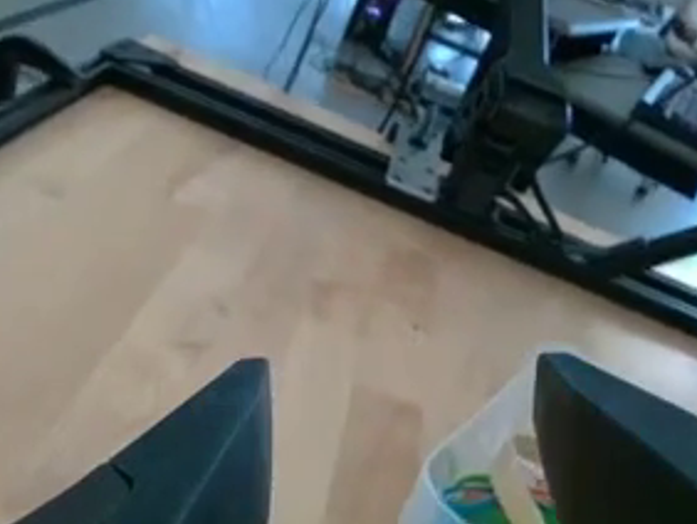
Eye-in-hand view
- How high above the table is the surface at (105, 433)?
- roughly 0.0 centimetres
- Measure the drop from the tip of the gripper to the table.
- roughly 24.6 centimetres
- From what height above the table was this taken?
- roughly 31.0 centimetres
